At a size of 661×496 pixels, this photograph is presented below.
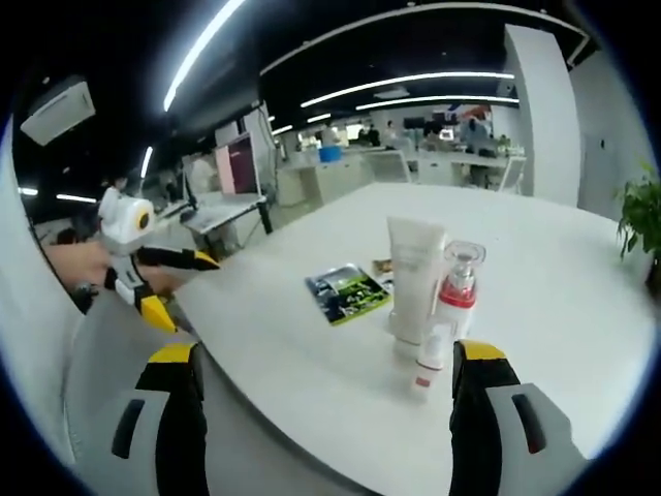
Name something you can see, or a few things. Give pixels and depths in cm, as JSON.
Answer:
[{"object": "white tube", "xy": [415, 277], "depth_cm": 20.1}, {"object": "small bottle", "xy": [431, 355], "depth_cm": 15.6}, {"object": "red-collared pump bottle", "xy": [455, 289], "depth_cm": 17.3}]

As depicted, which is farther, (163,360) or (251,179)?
(251,179)

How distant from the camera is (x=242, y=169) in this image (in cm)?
73.3

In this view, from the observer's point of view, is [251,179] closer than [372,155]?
Yes

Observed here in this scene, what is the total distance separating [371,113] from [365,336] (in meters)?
5.007

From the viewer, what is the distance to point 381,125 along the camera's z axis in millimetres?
4147

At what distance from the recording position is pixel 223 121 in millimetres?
592

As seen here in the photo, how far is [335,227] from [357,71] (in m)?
4.344

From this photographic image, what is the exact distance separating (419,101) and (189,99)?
14.892ft

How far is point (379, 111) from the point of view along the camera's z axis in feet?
13.169

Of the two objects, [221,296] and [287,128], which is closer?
[221,296]

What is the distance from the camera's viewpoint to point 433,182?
214.5cm

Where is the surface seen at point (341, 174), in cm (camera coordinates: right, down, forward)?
(19.0, -100.3, 279.6)

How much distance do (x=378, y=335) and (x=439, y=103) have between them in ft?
16.039

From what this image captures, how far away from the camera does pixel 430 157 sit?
2.263 m

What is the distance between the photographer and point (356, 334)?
0.316m

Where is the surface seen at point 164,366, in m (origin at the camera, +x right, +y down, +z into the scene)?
(-0.072, 0.052, 0.066)

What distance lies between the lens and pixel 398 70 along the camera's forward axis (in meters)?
3.076
